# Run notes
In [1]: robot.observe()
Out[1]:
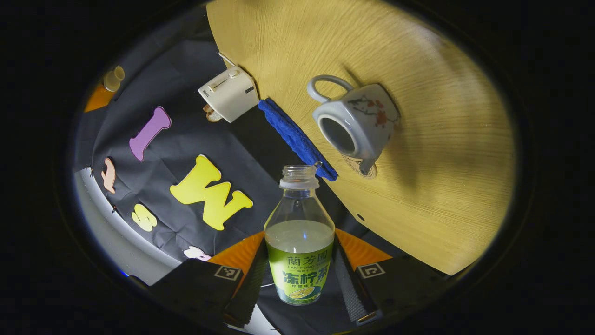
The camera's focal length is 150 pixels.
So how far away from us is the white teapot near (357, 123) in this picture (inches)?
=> 3.3 inches
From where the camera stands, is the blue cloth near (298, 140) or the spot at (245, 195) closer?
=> the blue cloth near (298, 140)
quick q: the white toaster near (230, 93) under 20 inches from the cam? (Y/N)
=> Y
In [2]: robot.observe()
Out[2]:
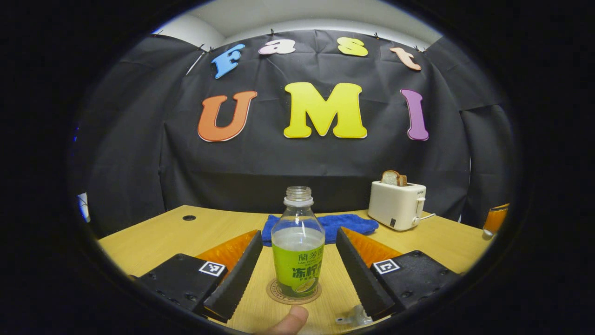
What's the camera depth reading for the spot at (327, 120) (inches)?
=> 21.7 inches
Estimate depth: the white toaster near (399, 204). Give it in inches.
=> 14.2 inches
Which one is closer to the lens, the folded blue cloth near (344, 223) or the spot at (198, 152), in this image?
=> the folded blue cloth near (344, 223)
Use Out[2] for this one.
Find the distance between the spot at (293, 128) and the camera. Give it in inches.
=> 21.8 inches
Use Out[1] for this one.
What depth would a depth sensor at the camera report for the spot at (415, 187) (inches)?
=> 6.0 inches
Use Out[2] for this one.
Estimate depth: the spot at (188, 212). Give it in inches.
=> 17.7 inches
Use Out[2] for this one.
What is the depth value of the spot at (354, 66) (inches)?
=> 21.7 inches
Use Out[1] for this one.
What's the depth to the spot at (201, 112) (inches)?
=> 20.2 inches
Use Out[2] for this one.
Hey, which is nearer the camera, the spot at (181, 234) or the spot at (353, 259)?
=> the spot at (353, 259)
